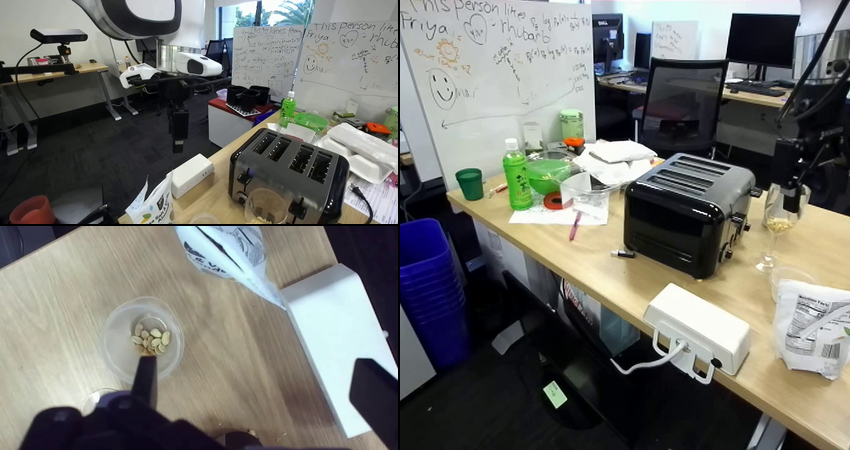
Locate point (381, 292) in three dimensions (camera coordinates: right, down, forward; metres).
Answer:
(0.583, -0.146, 1.160)

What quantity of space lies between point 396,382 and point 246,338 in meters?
0.32

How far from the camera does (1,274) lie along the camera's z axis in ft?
1.47

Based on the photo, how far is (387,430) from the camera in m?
0.14

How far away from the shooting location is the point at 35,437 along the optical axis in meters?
0.10

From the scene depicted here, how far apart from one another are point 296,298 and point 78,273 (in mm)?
264

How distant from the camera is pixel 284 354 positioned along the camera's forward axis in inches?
17.77

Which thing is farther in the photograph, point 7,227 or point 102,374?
point 7,227

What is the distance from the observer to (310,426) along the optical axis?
1.549 feet

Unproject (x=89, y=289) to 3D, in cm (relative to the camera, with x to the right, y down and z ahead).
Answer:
(-13.8, -6.2, 44.6)

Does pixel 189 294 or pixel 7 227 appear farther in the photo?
pixel 7 227

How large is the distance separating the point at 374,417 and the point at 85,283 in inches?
14.99

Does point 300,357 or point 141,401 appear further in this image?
point 300,357

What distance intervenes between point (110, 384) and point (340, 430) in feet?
0.96

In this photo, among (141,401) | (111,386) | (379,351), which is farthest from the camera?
(111,386)

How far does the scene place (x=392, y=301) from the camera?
1.16 m

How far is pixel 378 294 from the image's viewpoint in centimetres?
116.1

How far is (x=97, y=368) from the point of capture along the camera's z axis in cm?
47.2

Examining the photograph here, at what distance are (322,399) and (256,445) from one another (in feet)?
0.34

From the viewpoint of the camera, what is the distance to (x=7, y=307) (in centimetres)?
45.8

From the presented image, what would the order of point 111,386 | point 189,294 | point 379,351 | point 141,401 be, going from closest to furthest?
point 141,401
point 379,351
point 189,294
point 111,386

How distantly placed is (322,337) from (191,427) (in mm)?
317

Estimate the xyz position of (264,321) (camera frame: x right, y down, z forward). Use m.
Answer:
(0.080, -0.021, 0.444)
